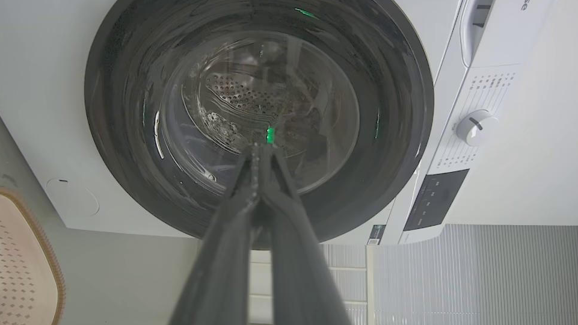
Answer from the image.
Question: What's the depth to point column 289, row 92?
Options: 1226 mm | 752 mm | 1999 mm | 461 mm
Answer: 461 mm

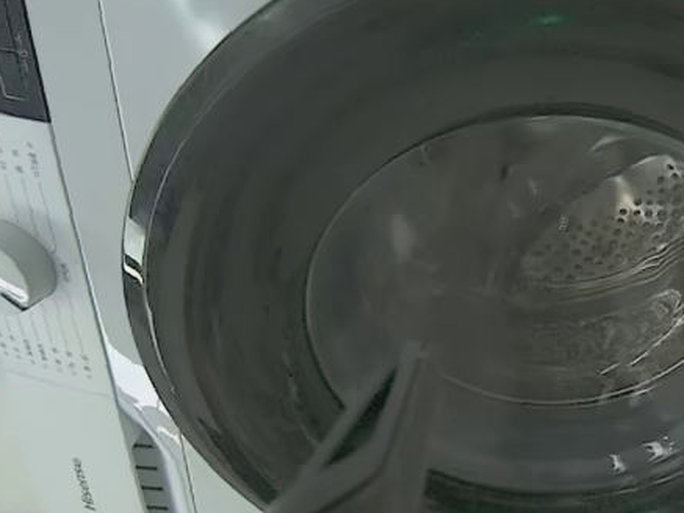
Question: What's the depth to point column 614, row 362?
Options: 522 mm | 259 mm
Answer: 522 mm

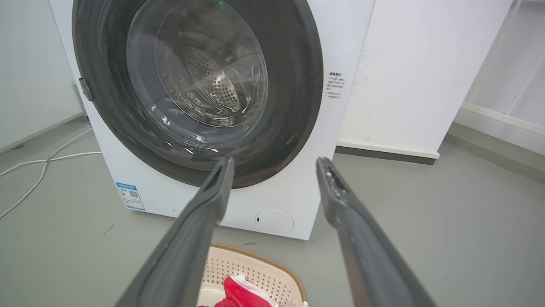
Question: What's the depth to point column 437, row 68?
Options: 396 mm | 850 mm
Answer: 850 mm

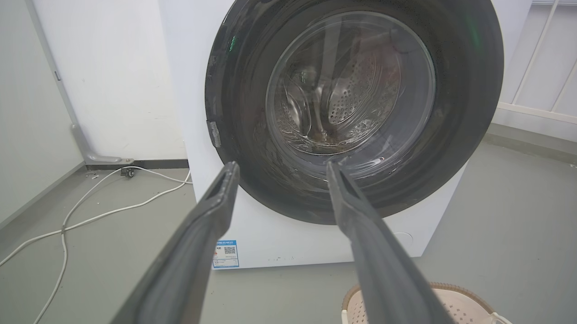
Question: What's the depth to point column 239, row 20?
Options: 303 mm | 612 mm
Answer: 303 mm

